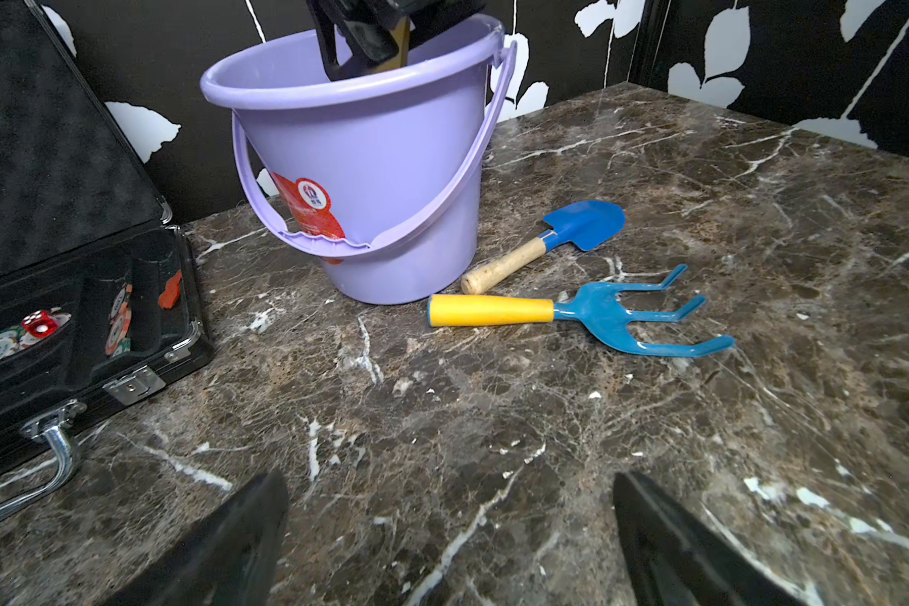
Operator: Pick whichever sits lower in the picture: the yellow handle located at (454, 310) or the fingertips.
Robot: The fingertips.
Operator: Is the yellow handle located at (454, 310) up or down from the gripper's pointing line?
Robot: Down.
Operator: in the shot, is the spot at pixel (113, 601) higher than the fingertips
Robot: No.
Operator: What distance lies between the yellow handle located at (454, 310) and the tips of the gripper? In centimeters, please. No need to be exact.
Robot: About 18 centimeters.
